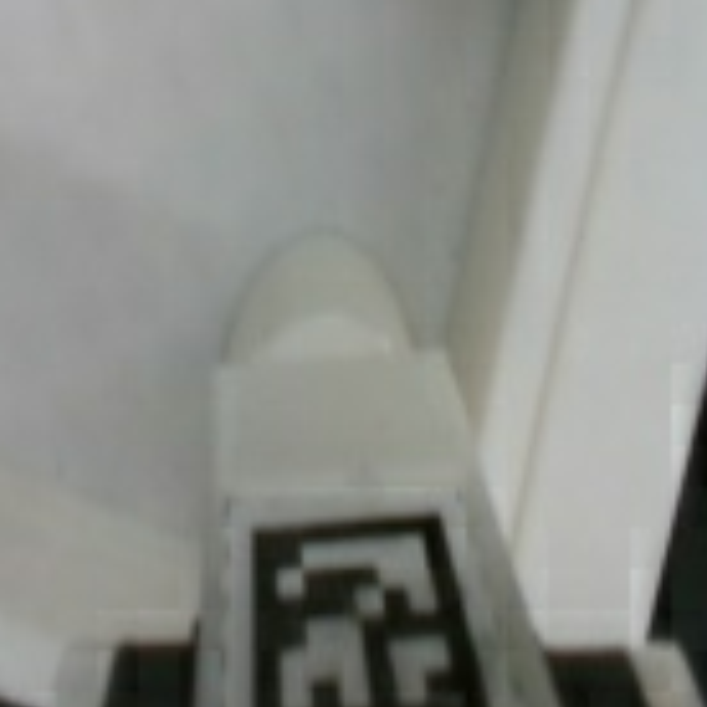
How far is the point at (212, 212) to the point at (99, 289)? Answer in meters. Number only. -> 0.02
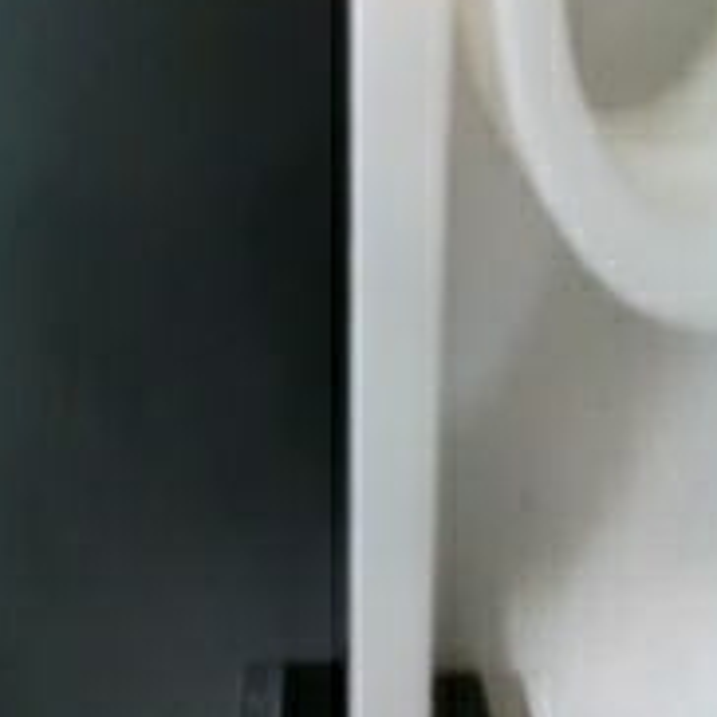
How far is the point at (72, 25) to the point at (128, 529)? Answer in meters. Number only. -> 0.05
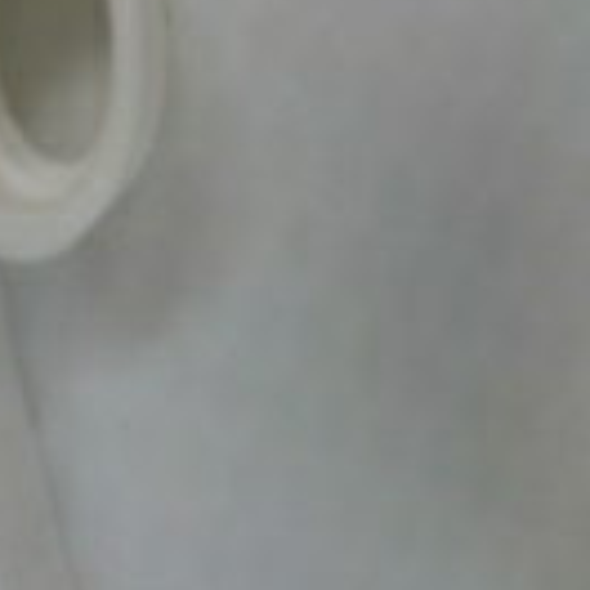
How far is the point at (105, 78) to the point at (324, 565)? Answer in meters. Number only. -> 0.06
